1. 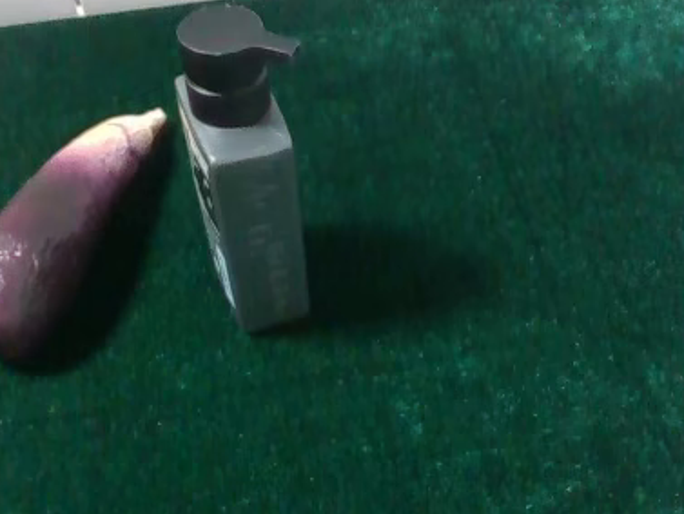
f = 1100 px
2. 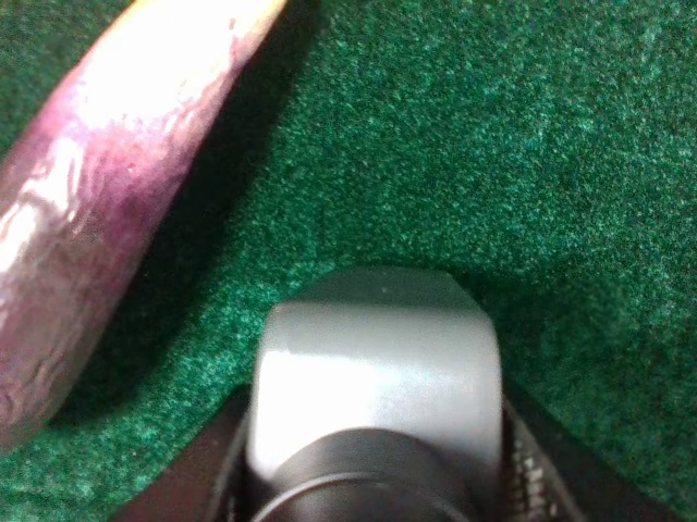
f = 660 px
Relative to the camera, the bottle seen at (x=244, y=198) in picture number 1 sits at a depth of 434 mm.
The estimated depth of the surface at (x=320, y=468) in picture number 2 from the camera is 84 mm.
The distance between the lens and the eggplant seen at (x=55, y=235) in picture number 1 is 486 mm.
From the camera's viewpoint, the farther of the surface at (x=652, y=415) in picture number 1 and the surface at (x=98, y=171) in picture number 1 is the surface at (x=98, y=171) in picture number 1.
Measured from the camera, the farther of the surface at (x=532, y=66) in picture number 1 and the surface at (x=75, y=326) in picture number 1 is the surface at (x=532, y=66) in picture number 1.
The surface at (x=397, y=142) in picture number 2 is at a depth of 191 mm.
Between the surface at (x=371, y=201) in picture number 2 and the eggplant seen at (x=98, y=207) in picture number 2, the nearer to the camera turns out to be the eggplant seen at (x=98, y=207) in picture number 2.
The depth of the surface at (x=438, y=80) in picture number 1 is 614 mm.
